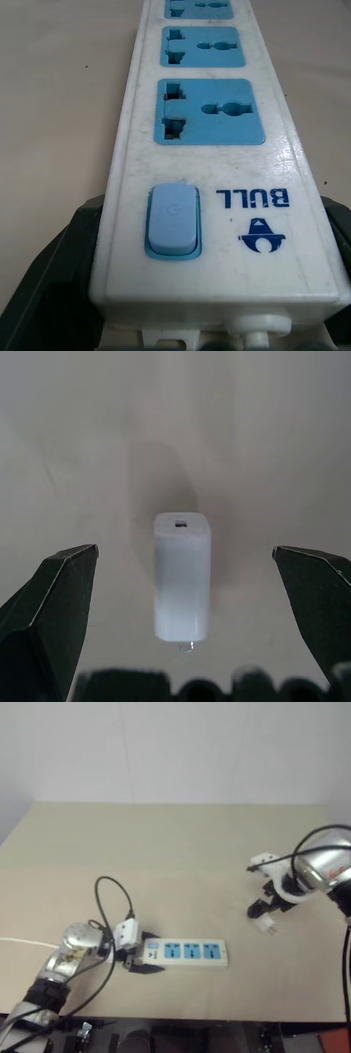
Operator: What's the distance from my viewpoint to the charger at [183, 578]?
Robot: It's about 0.116 meters away.
Operator: Pixel [24, 611] and pixel [4, 511]: which is further from the camera?
Robot: Pixel [4, 511] is farther.
Operator: Can you estimate how far the charger at [183, 578] is from pixel [4, 511]?
Robot: I'd say 0.097 meters.
